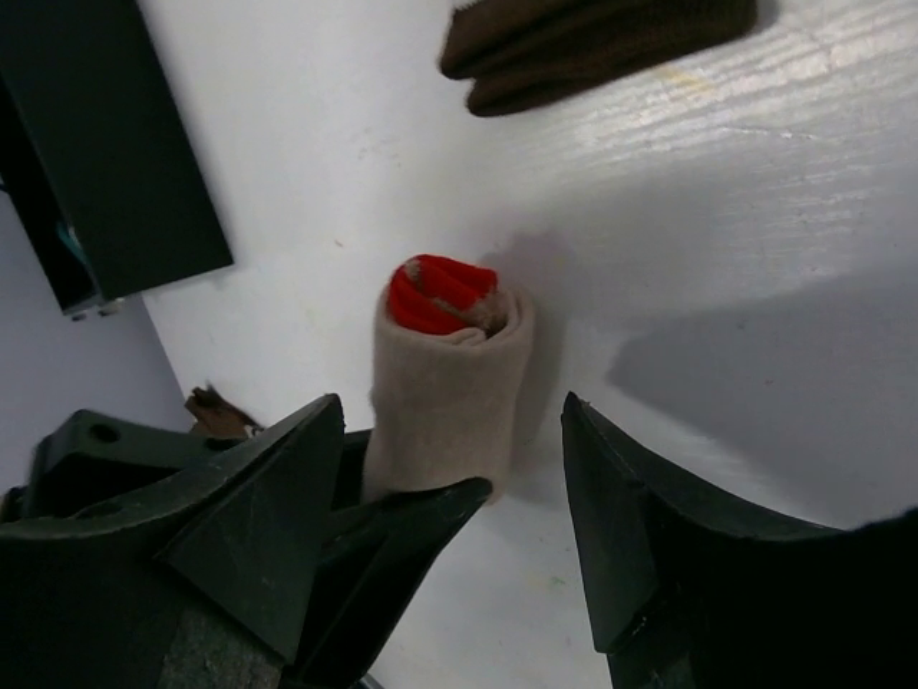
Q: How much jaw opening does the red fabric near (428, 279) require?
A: About 2.4 cm across.
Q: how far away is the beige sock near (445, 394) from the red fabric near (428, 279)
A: Somewhere around 3.1 cm.
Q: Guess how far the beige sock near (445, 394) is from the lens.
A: Estimated at 14.9 cm.
